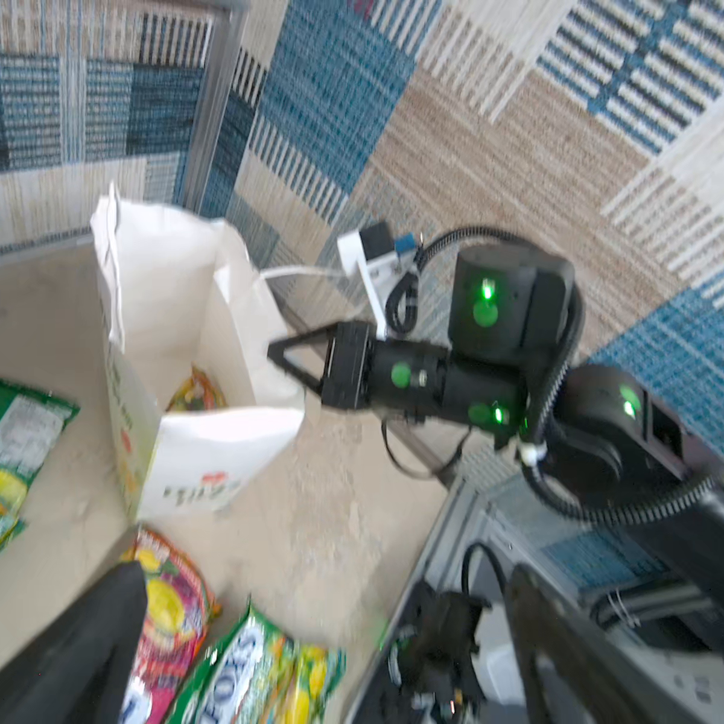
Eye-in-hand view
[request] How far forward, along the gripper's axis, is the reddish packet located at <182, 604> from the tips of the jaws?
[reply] ~202mm.
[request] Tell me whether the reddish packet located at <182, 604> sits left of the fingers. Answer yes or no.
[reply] Yes.
